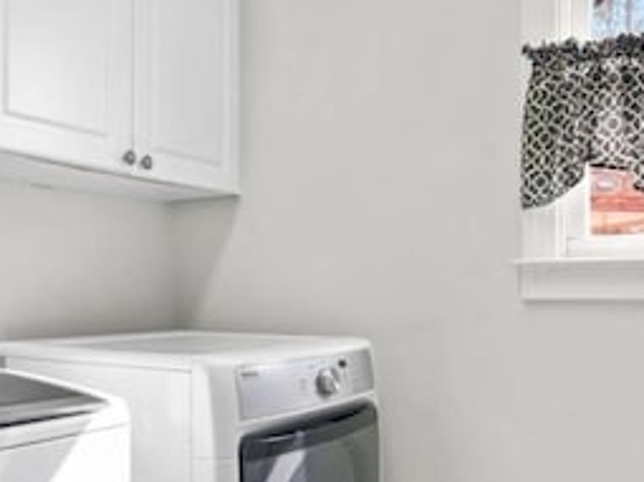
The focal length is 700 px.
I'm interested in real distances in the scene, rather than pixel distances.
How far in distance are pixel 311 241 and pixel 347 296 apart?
0.70ft

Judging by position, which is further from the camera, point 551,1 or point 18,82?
point 551,1

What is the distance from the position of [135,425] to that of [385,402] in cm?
83

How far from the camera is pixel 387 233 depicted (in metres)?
2.07

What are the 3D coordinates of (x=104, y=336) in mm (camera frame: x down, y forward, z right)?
(298, 2098, -668)

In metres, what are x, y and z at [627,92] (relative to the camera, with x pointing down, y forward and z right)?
(-0.35, 1.75, 0.72)

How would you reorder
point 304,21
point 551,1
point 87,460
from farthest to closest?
1. point 304,21
2. point 551,1
3. point 87,460

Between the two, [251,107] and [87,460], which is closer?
[87,460]

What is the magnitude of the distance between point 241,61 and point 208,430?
4.58ft

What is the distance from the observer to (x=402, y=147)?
207cm

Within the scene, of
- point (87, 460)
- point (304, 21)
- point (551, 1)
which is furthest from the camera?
point (304, 21)

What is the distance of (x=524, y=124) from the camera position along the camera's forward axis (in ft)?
6.11

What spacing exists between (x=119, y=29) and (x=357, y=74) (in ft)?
2.28

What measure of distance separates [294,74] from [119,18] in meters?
0.59

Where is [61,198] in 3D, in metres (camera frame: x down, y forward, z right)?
(-0.12, 2.08, -0.78)

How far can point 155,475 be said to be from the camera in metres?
1.41

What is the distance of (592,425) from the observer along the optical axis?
1759 millimetres

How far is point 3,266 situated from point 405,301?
44.2 inches

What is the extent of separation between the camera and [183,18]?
211 cm

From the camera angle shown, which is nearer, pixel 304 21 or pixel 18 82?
pixel 18 82

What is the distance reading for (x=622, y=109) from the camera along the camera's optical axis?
175 centimetres

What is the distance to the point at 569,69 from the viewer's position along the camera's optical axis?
71.8 inches

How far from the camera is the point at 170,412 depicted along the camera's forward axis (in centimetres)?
139
